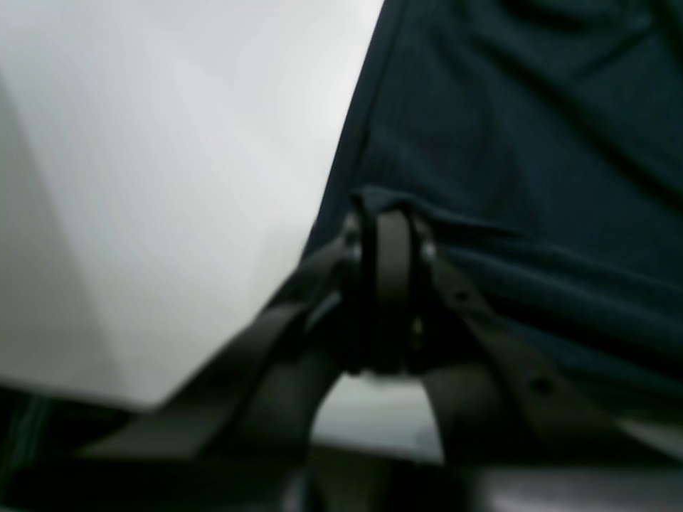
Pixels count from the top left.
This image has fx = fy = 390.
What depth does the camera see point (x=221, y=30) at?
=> 25.0 cm.
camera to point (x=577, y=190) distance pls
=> 25.3 cm.
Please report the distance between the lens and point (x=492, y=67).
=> 26.2 cm.
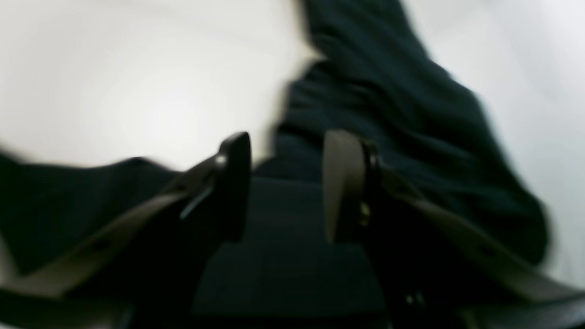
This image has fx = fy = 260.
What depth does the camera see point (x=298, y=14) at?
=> 28.7 cm.
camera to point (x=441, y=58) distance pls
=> 31.3 cm.
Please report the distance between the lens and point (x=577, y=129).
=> 32.3 cm.
